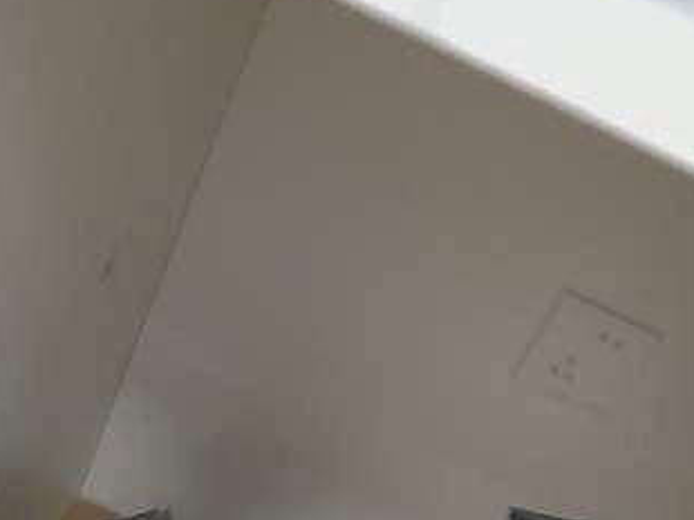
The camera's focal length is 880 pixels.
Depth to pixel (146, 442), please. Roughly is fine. 76 centimetres or so.
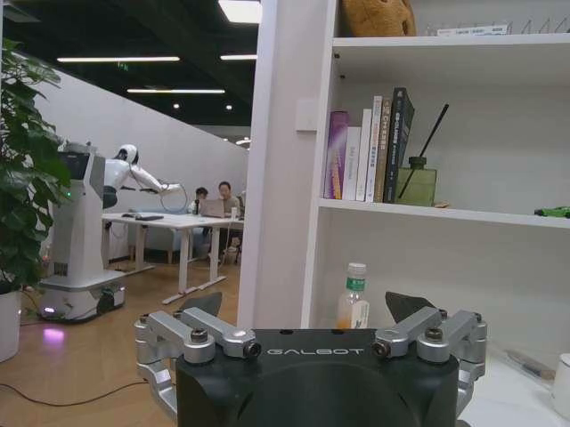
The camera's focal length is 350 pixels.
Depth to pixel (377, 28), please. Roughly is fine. 74 centimetres or so.
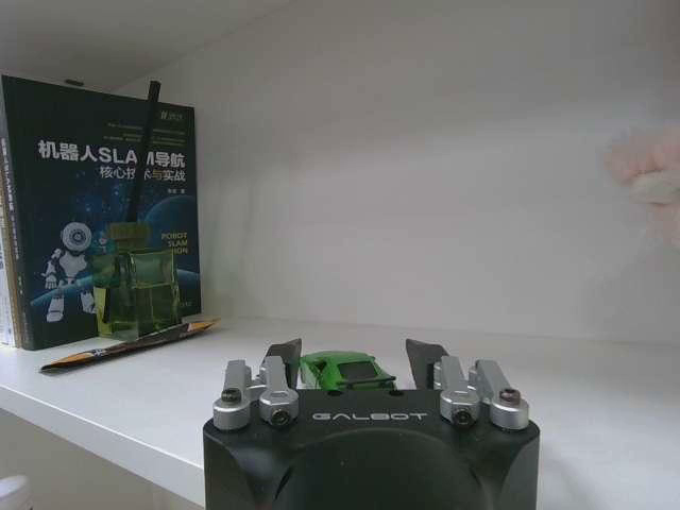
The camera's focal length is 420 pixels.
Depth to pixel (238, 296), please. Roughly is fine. 50 centimetres or so.
